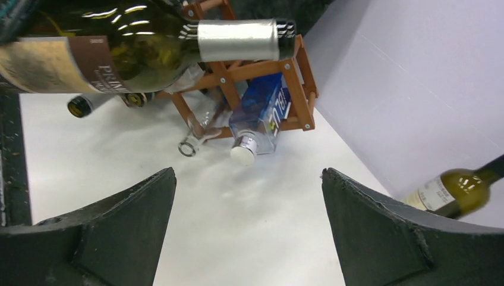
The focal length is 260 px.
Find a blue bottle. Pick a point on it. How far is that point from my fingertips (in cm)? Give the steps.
Where the fingertips would meet: pixel (248, 173), depth ≈ 15.0 cm
Blue bottle: pixel (258, 116), depth ≈ 34.9 cm
Ahead = object depth - fingertip depth = 34.9 - 15.0 = 19.9 cm
Right of the fingertips ≈ 1.2 cm
Down from the fingertips ≈ -5.4 cm
Total distance = √(ahead² + right² + down²) = √(19.9² + 1.2² + (-5.4)²) = 20.7 cm
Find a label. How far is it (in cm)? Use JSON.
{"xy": [58, 65], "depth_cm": 17.1}
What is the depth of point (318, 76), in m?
0.808
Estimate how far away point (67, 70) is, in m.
0.173
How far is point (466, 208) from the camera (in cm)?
41.2
